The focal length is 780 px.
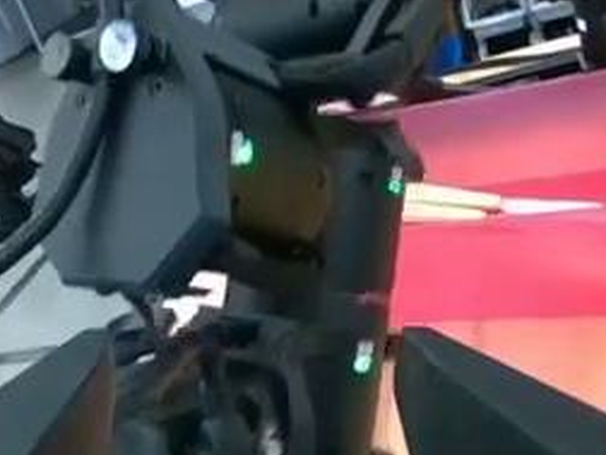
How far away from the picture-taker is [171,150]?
0.178 m

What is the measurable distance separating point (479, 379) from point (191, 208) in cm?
9.5

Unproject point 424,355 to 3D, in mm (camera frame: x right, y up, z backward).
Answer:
(14, -16, -100)

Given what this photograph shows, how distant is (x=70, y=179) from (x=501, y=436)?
0.445 feet

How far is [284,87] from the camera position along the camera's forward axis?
0.658 ft

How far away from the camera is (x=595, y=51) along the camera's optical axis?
26.24 inches

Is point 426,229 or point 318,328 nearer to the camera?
point 318,328

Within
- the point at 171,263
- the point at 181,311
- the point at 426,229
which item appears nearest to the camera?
the point at 171,263

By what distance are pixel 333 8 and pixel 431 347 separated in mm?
127

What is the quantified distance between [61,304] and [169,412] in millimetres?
2583

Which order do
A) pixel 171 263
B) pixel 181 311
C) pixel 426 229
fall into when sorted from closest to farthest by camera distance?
pixel 171 263 → pixel 181 311 → pixel 426 229

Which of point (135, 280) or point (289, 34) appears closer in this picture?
point (135, 280)

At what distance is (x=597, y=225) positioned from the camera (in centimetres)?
39.9

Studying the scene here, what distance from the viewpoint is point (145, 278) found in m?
0.176

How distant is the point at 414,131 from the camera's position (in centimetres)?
58.9

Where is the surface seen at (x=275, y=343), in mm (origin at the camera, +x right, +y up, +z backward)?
(-8, -30, -201)

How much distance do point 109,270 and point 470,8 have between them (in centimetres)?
226.9

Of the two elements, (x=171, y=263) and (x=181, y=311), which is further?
(x=181, y=311)

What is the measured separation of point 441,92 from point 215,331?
0.514m

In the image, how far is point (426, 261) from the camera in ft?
1.447

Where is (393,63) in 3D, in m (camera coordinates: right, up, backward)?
(0.022, 0.042, -0.204)

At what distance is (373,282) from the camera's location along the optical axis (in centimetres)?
21.9

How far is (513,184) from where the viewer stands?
576mm
